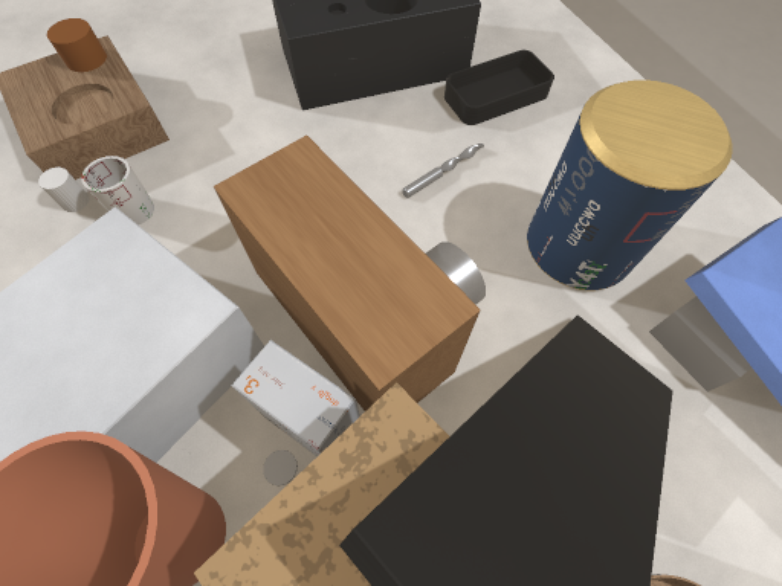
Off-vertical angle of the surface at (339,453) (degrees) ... 90
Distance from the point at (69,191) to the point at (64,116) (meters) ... 0.064
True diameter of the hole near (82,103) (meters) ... 0.043
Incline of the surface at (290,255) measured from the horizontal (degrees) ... 0
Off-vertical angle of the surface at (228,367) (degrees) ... 0
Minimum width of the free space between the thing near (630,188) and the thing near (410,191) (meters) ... 0.069
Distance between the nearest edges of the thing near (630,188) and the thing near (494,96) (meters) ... 0.097
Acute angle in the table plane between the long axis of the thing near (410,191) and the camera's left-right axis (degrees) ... 39
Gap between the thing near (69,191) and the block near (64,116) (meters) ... 0.011
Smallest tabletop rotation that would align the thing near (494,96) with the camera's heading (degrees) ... 63
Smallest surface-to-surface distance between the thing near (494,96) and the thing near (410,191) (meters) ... 0.023
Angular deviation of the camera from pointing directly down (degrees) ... 27
